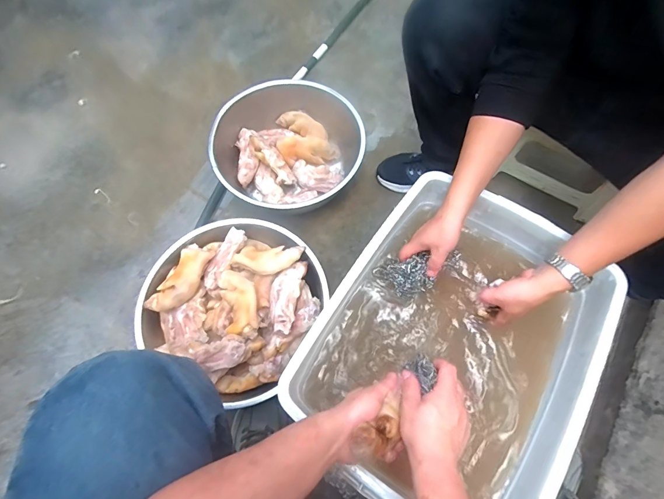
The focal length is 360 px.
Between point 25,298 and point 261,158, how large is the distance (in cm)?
67.6

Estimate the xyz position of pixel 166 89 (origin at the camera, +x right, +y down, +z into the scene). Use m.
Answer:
(-0.520, -0.499, 1.125)

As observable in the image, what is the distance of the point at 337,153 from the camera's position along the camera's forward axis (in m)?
1.00

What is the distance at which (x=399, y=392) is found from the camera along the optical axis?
1.614ft

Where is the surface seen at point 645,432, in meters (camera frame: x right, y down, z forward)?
(0.600, 0.349, 0.688)

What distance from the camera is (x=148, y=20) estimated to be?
4.072 feet

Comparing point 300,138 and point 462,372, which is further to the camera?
point 300,138

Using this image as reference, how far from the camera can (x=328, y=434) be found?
431mm

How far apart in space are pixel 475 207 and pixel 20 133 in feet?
4.26

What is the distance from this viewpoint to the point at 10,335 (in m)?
0.85

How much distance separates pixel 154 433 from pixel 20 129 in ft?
3.88

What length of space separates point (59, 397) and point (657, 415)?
3.225 ft

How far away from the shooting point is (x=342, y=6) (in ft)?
4.02

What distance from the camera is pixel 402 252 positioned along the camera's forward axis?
0.68 m

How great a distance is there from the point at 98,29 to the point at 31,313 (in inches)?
38.83

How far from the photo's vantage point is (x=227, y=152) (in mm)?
939

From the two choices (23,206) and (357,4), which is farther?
(357,4)

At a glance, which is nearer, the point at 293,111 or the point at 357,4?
the point at 293,111

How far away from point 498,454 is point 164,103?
1202 mm

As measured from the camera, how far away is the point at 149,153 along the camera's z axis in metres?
1.00

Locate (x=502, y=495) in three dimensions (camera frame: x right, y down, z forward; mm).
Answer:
(257, 371, 544)

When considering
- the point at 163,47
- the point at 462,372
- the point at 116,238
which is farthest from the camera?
the point at 163,47

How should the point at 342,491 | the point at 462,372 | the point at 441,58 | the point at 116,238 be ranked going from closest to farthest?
the point at 441,58 < the point at 462,372 < the point at 342,491 < the point at 116,238
